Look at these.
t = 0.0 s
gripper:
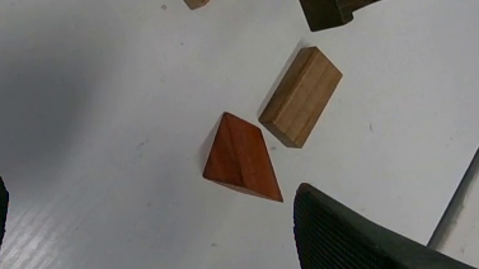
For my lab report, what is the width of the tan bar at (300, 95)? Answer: My estimate is 3.2 cm.
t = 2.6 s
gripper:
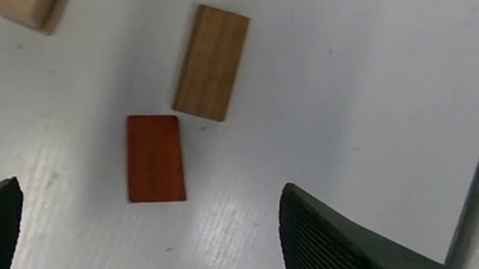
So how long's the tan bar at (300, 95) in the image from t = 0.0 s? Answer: About 6.0 cm, I think.
